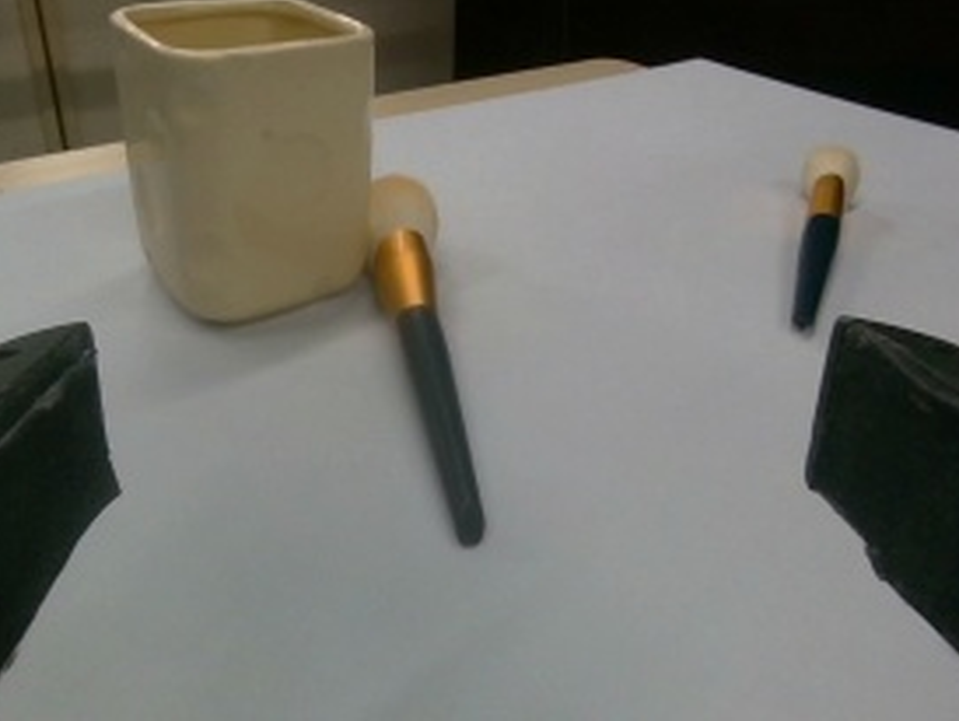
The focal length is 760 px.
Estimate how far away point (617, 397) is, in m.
0.276
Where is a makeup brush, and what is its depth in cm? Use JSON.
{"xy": [404, 215], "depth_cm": 32.9}
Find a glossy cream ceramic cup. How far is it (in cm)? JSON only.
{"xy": [243, 71], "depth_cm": 24.8}
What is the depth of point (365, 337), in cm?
30.3
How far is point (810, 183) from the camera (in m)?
0.421
